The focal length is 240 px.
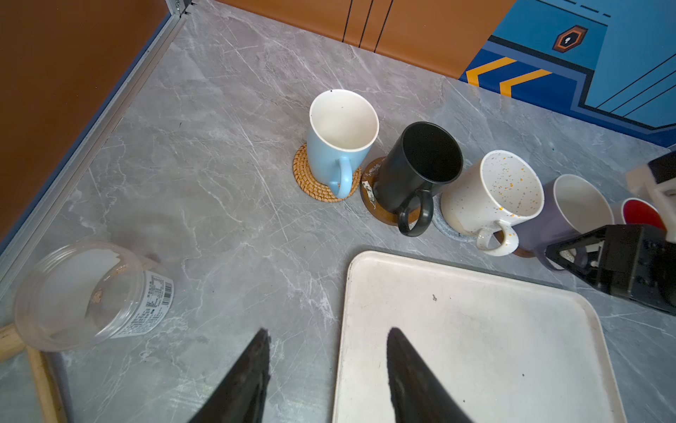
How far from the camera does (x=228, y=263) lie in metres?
0.297

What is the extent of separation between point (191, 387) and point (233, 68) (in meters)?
0.434

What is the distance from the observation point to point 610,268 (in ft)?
0.775

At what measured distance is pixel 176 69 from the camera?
390mm

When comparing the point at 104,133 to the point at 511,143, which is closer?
the point at 104,133

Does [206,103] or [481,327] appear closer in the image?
[481,327]

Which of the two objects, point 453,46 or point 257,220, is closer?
point 257,220

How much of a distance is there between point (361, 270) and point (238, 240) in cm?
16.7

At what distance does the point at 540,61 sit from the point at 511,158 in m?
0.332

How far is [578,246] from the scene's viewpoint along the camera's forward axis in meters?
0.280

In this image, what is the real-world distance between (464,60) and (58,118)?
2.327ft

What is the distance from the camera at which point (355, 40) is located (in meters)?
0.510

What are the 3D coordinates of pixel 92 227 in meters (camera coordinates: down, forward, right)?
(0.023, 0.285, -0.285)

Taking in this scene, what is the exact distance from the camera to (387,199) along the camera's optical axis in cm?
33.0

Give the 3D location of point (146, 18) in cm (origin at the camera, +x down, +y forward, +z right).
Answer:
(-32.1, 43.1, -33.4)

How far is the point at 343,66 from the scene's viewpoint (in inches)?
18.28

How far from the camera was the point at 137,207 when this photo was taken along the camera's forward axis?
30.2cm

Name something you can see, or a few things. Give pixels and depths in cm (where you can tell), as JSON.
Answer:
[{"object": "speckled mug", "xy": [490, 197], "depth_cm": 28.0}, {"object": "tray", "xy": [475, 329], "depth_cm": 31.9}, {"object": "lavender mug", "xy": [541, 226], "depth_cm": 32.0}, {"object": "brown coaster", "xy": [521, 252]}]
